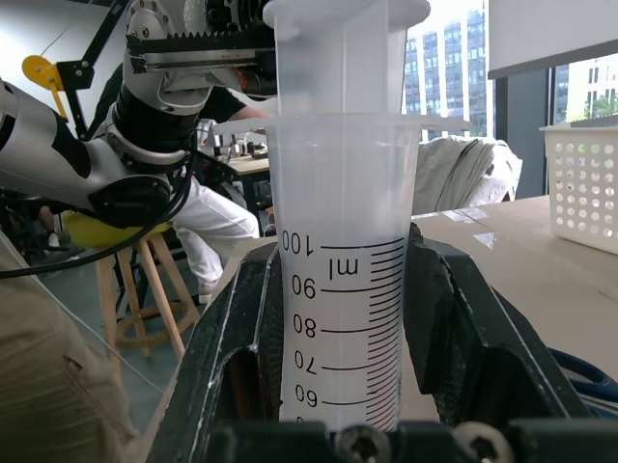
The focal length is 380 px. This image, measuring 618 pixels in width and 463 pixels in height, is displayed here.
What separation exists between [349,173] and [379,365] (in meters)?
0.047

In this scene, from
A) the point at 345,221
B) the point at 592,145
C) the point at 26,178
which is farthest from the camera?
the point at 592,145

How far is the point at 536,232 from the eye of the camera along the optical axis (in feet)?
1.559

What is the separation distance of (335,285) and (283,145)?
33 millimetres

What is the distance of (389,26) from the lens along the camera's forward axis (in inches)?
3.01

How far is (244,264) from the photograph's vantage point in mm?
82

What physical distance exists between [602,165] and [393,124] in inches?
15.66

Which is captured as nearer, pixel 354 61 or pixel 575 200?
pixel 354 61

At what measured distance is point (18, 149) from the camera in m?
0.259

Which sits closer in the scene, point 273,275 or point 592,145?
point 273,275

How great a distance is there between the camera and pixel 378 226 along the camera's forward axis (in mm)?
83

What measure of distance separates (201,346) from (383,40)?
0.223 feet

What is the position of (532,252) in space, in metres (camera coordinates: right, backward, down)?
(0.262, -0.431, 0.025)

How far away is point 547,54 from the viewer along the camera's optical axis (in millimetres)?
938

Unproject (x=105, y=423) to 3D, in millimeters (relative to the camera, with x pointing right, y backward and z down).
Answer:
(-276, -535, 273)

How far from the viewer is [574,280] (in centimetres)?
35.9

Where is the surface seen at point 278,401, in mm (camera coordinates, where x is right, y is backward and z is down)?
(-5, -75, 34)

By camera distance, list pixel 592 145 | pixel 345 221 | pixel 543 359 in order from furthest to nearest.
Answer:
pixel 592 145 → pixel 345 221 → pixel 543 359

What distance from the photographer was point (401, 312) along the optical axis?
0.092 metres

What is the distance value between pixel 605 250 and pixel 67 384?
0.654 meters

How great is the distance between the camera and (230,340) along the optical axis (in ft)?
0.206

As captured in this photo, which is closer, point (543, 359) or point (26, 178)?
point (543, 359)

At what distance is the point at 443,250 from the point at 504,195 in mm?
1095
